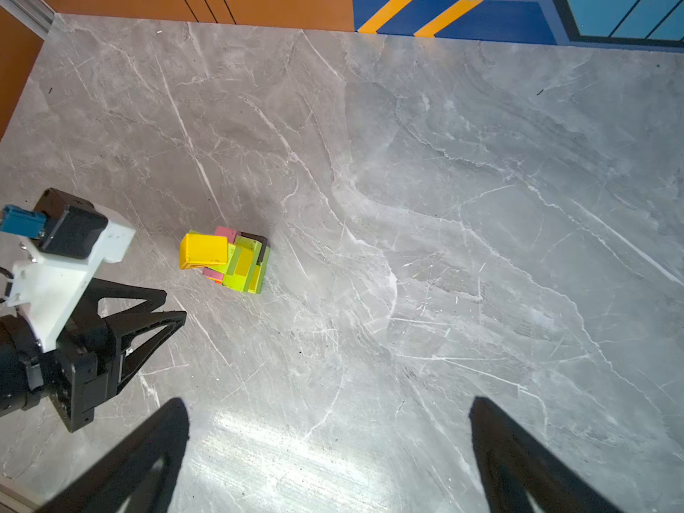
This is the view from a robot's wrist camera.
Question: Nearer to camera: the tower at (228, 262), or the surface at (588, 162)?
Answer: The tower at (228, 262) is closest.

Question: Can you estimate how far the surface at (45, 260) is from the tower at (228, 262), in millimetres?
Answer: Looks like 142 mm.

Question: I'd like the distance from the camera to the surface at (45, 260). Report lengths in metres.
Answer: 0.166 m, roughly.

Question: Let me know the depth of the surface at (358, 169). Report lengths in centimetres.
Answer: 39.0 cm or so.

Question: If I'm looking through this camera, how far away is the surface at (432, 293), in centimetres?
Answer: 35.2 cm or so.

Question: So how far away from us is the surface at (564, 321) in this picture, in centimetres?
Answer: 33.0 cm.

